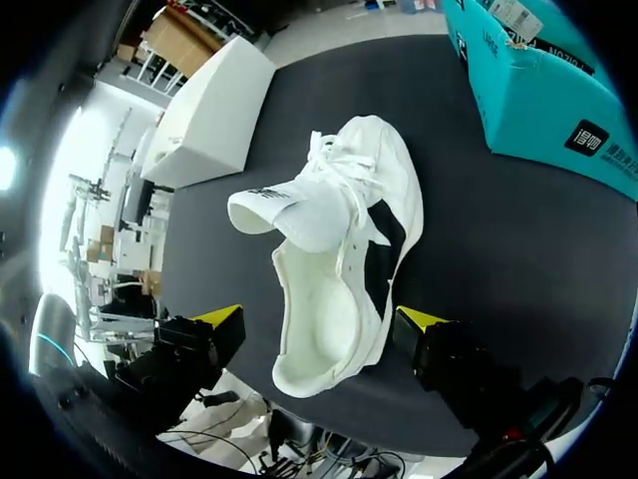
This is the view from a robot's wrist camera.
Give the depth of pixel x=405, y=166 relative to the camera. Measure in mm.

186

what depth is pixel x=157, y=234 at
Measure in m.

2.527

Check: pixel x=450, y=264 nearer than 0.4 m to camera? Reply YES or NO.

YES

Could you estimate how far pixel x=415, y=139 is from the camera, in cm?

22.6

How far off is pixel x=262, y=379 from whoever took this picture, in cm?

28.8

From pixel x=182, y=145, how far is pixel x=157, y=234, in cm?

321.2

